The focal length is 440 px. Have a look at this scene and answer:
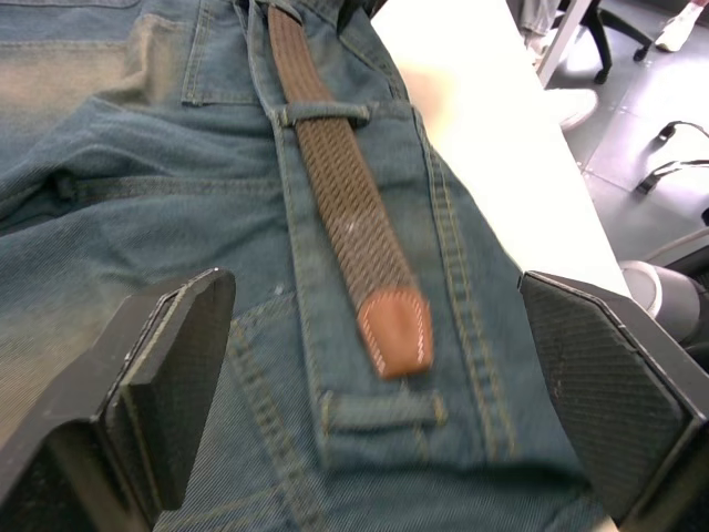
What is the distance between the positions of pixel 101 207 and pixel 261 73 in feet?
0.374

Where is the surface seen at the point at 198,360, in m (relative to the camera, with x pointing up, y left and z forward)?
(-0.016, 0.027, 0.075)

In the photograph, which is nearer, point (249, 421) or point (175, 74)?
point (249, 421)

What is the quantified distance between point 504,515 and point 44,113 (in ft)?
0.878

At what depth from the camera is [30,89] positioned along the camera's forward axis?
224 millimetres

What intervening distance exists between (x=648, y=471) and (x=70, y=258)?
0.607 feet

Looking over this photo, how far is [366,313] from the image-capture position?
170mm

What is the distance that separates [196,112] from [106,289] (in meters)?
0.105

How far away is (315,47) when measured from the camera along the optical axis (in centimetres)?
25.9

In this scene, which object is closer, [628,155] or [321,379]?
[321,379]

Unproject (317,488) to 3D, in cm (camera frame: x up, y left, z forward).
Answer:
(-7.7, 1.2, 15.0)

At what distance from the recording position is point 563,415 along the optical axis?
8.4 cm

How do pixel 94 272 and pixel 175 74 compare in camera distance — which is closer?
pixel 94 272

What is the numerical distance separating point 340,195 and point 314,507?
12.3 centimetres

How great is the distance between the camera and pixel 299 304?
174mm

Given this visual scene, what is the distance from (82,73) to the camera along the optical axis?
0.771 ft

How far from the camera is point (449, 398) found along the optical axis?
0.517 feet

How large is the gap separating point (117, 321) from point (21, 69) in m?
0.244

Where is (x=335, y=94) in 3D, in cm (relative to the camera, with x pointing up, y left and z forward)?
(9.4, 1.0, 24.1)

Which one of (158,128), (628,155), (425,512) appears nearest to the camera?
(425,512)

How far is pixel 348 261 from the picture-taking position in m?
0.180

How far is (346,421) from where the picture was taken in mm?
154

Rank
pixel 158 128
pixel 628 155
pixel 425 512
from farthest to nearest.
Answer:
pixel 628 155
pixel 158 128
pixel 425 512
